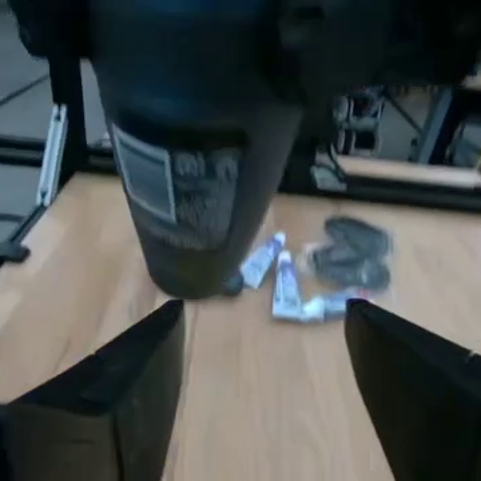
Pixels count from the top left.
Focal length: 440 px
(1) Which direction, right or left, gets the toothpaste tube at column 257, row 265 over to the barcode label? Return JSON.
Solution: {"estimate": "left"}
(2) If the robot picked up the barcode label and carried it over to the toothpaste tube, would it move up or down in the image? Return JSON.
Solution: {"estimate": "down"}
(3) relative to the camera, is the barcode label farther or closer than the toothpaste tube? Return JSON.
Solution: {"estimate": "closer"}
